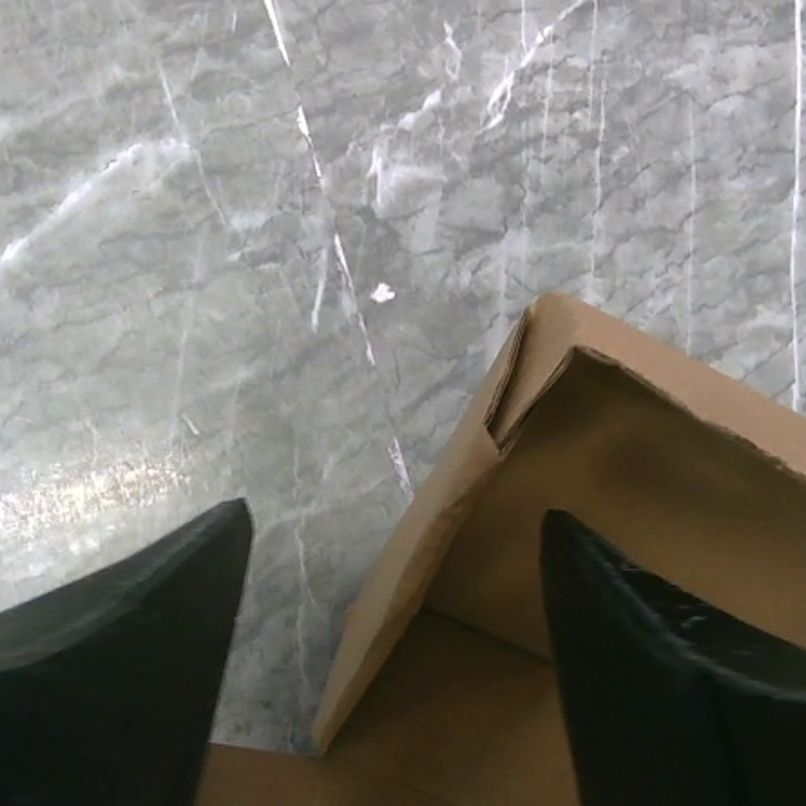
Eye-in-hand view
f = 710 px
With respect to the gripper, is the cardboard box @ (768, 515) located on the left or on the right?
right
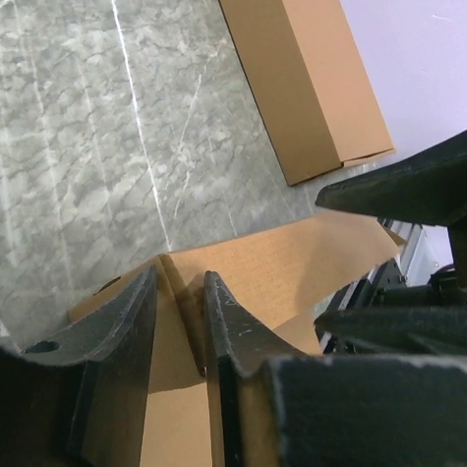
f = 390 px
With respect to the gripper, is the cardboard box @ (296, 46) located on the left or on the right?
right
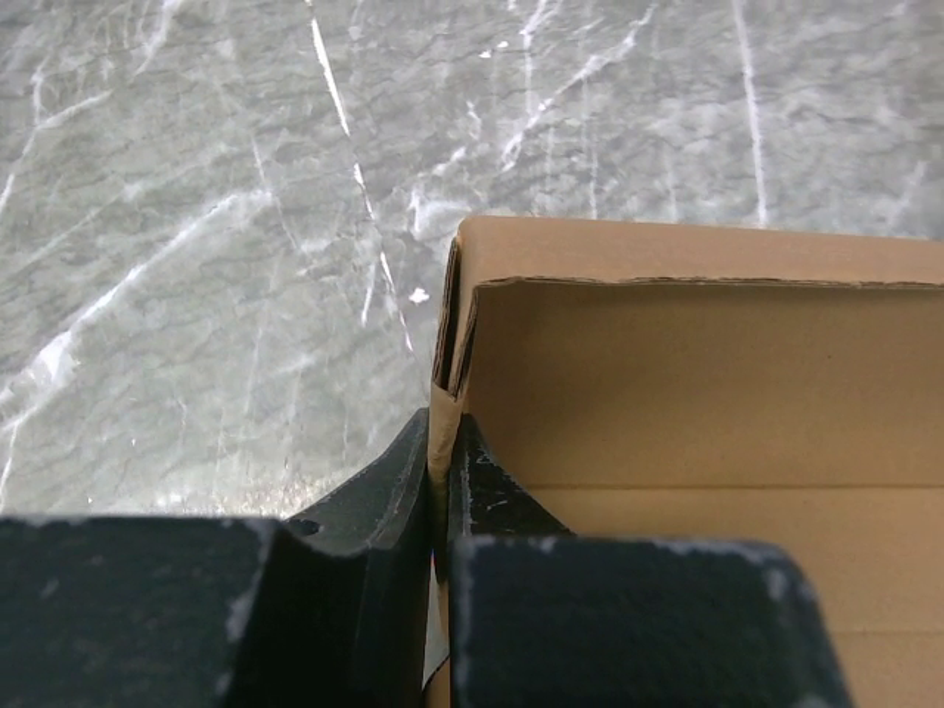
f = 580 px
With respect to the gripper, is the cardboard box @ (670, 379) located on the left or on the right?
right
